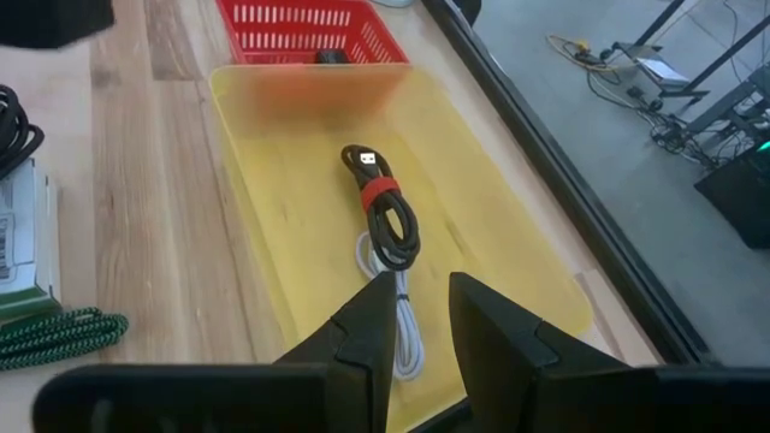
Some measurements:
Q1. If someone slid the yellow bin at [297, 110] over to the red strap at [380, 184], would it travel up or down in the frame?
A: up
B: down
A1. B

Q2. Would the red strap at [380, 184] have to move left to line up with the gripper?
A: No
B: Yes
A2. A

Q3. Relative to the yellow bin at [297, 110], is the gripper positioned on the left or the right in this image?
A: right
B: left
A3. A

